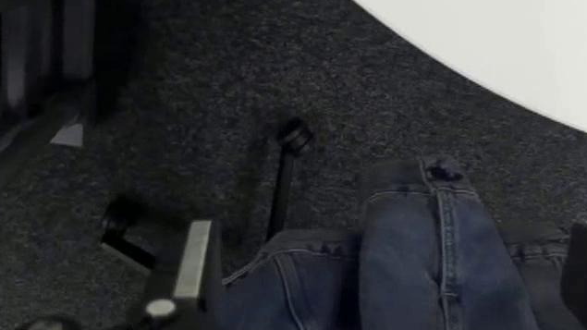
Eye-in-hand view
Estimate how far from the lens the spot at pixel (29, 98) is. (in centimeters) 107
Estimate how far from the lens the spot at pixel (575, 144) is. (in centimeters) 124
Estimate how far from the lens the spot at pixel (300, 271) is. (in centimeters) 52
